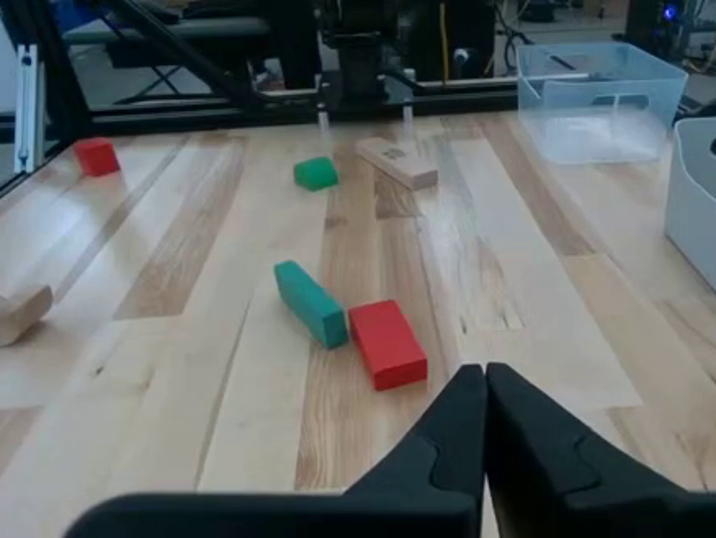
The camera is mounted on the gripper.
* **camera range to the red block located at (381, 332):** 0.305 m
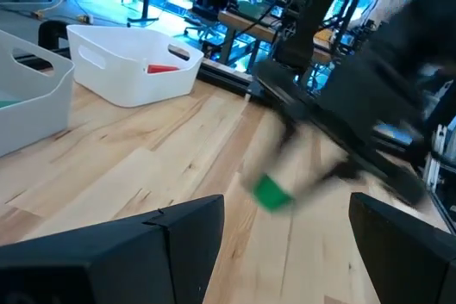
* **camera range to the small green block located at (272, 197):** 0.246 m
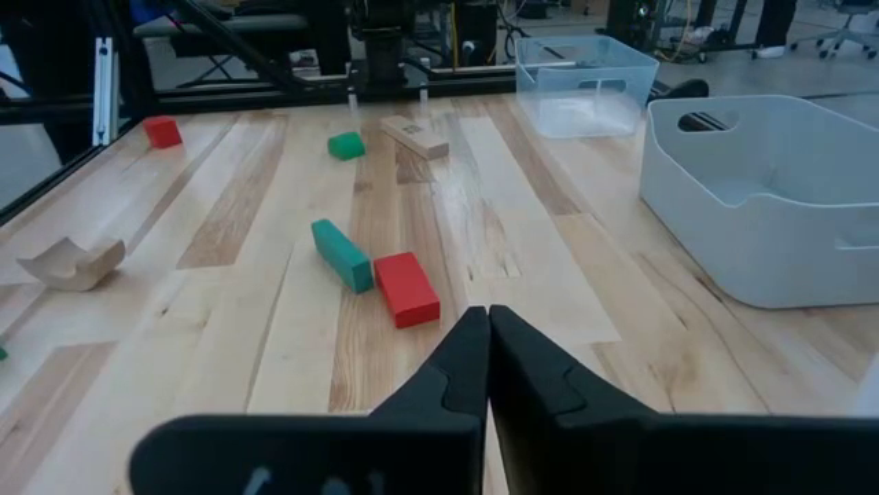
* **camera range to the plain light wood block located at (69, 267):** 0.319 m
